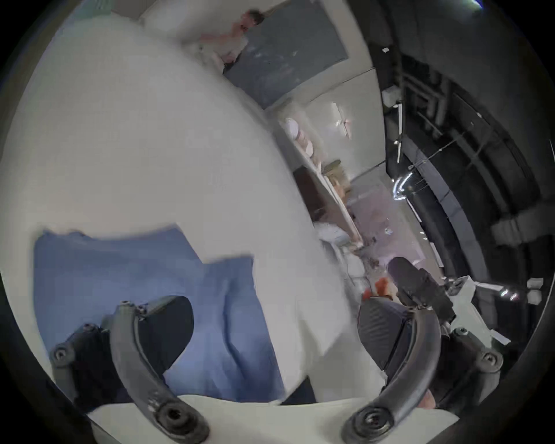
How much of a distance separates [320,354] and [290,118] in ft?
10.455

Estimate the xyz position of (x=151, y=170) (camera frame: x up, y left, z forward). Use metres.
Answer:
(0.075, 0.184, 0.186)

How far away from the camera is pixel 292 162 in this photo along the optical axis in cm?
205.0

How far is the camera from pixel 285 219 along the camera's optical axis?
51.6cm

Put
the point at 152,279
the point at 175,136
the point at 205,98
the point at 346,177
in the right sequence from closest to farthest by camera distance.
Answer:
the point at 152,279, the point at 175,136, the point at 205,98, the point at 346,177

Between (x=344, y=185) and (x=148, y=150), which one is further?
(x=344, y=185)

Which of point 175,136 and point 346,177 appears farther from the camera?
point 346,177

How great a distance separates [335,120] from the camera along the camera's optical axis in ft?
10.101

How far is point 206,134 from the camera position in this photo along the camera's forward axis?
0.362 meters

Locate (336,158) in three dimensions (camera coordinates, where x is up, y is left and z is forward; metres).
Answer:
(1.766, -1.644, 4.210)

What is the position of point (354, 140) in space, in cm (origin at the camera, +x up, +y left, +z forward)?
(215.6, -203.3, 374.2)

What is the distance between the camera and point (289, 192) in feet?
2.379

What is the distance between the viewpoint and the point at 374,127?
3.435 metres

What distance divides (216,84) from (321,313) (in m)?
1.208

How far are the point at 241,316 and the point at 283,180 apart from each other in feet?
2.041

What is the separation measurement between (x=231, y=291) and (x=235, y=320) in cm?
4.2

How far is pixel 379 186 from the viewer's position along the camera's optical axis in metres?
5.708

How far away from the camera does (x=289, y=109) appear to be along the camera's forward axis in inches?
96.66

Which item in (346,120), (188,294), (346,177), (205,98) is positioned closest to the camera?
(188,294)

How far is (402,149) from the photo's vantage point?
337.1 centimetres

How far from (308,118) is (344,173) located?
257.0 cm

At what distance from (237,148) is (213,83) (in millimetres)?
614

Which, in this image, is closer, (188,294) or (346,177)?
(188,294)
